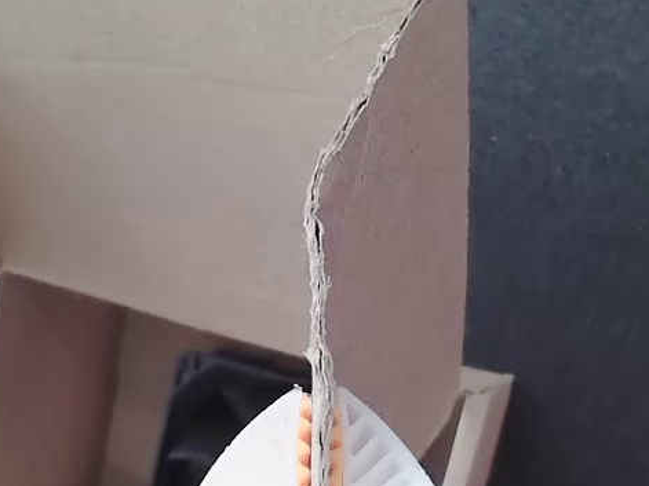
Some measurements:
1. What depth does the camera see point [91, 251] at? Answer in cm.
22.6
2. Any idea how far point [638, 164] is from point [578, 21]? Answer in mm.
65
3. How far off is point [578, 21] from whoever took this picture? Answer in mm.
283
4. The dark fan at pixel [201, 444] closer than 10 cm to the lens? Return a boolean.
false
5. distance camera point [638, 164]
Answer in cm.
26.8
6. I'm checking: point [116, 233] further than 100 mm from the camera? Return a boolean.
true
